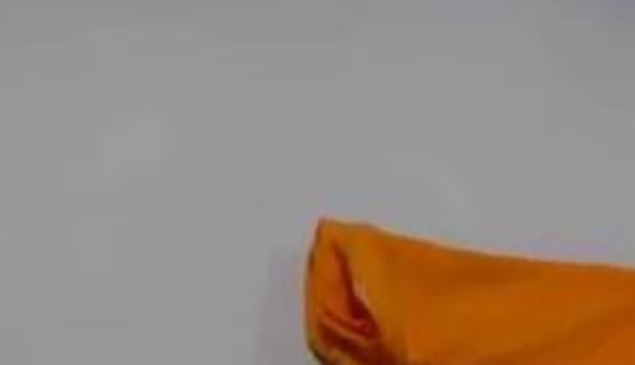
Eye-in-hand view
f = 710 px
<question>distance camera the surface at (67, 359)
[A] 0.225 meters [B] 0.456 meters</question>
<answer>[A] 0.225 meters</answer>
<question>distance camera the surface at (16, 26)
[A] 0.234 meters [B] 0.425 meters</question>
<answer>[B] 0.425 meters</answer>
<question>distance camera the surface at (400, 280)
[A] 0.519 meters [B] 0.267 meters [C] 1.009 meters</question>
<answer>[B] 0.267 meters</answer>
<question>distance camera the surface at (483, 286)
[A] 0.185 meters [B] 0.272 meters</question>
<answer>[B] 0.272 meters</answer>
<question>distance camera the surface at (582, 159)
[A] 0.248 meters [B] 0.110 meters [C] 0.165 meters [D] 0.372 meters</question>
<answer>[D] 0.372 meters</answer>
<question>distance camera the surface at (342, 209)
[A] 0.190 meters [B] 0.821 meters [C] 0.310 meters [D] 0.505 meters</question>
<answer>[C] 0.310 meters</answer>
